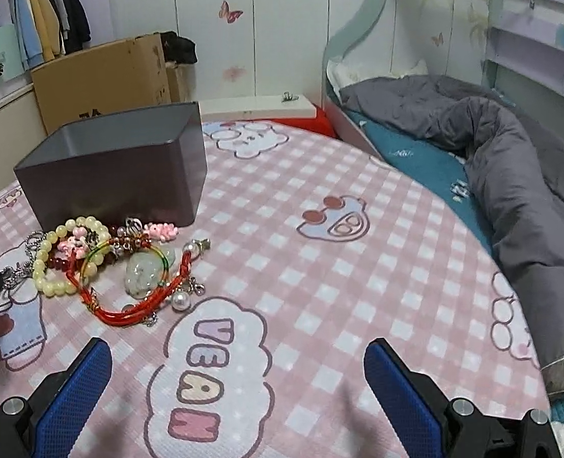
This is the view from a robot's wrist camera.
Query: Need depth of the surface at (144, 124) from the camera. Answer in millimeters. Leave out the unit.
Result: 260
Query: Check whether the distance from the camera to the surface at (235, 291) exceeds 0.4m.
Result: No
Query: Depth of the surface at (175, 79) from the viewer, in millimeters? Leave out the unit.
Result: 1248
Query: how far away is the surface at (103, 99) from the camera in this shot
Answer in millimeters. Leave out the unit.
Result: 886
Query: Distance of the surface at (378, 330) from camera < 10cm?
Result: No
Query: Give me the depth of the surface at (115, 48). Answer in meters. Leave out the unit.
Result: 0.780
